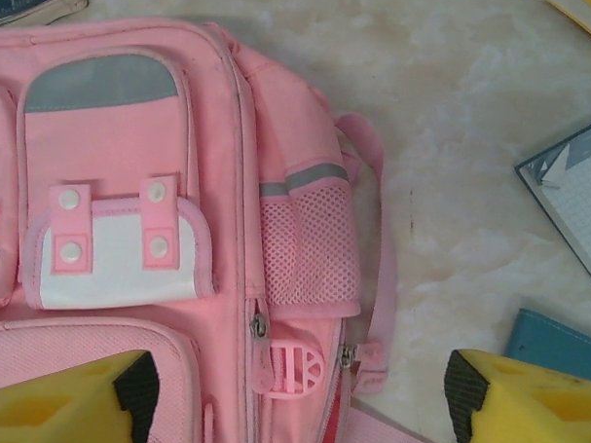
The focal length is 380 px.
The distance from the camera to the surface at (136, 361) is 8.5 centimetres.
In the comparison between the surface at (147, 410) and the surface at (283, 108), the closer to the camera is the surface at (147, 410).
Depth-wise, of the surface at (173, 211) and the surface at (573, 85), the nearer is the surface at (173, 211).
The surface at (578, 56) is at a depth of 28.5 centimetres.
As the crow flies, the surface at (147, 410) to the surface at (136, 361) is 1.5 centimetres.
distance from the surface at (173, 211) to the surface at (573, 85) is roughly 30.1 centimetres
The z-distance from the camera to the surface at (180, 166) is 23.7 centimetres.
